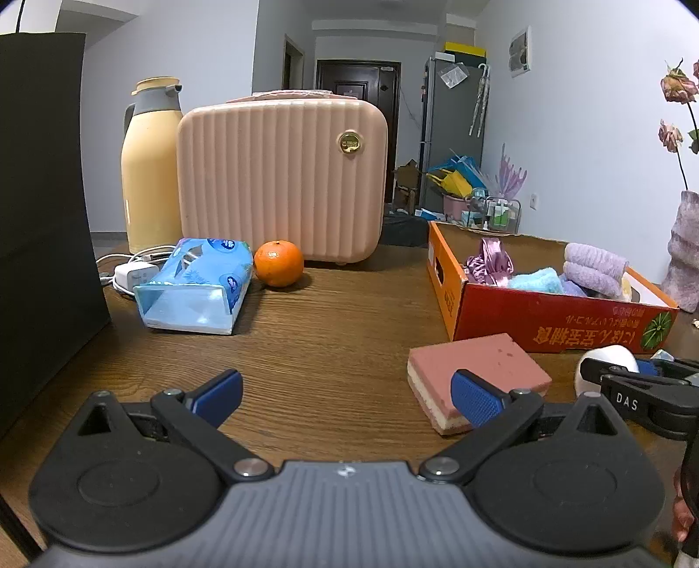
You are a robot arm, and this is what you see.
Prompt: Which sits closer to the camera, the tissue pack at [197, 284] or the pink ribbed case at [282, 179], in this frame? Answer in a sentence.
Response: The tissue pack is closer to the camera.

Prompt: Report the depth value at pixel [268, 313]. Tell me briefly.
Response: Maybe 35.1 centimeters.

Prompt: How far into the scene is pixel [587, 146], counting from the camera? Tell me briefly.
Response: 105.5 centimeters from the camera.

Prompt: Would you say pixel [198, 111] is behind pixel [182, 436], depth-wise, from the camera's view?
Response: Yes

